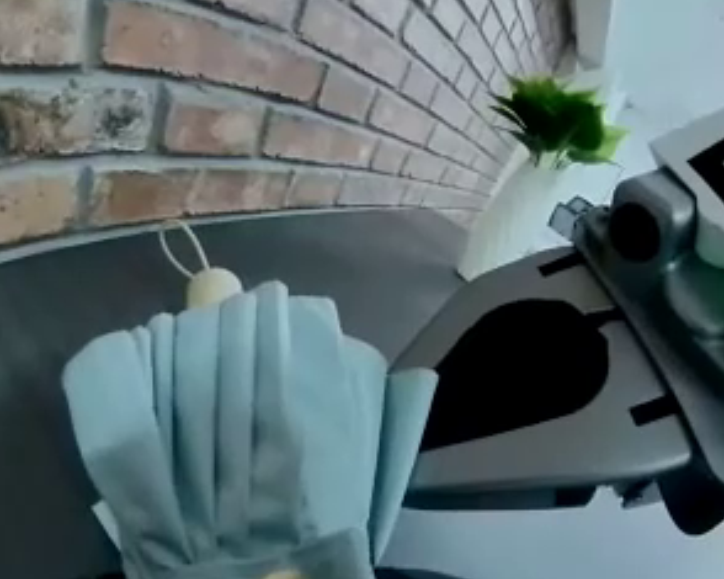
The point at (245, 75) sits 12 inches from the camera.
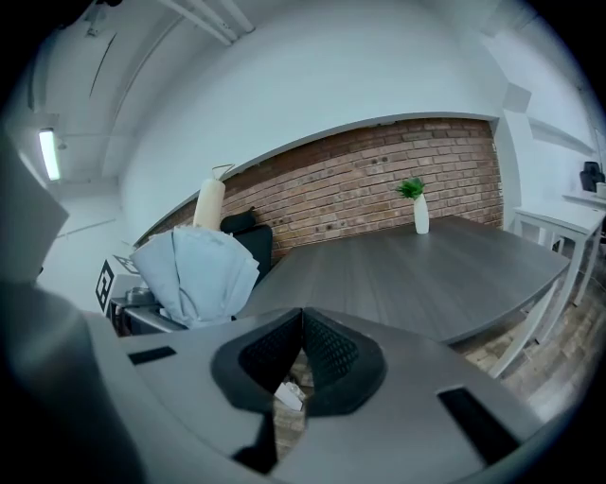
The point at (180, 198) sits 44 inches from the camera.
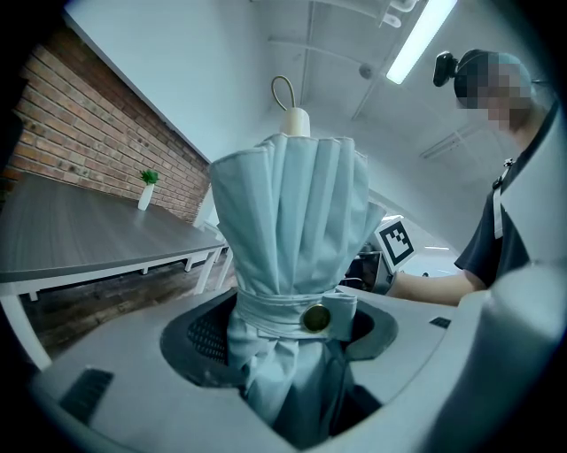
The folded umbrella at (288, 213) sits 3 inches from the camera.
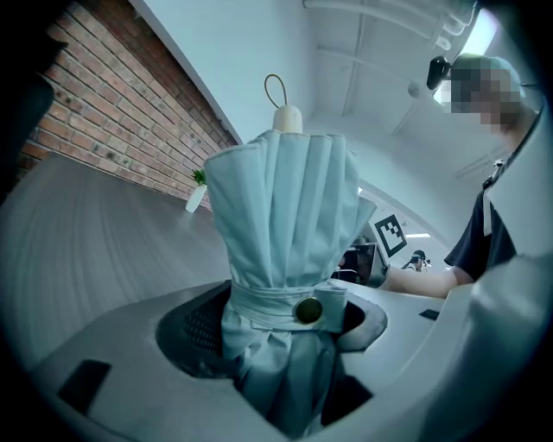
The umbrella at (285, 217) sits 3 inches from the camera.
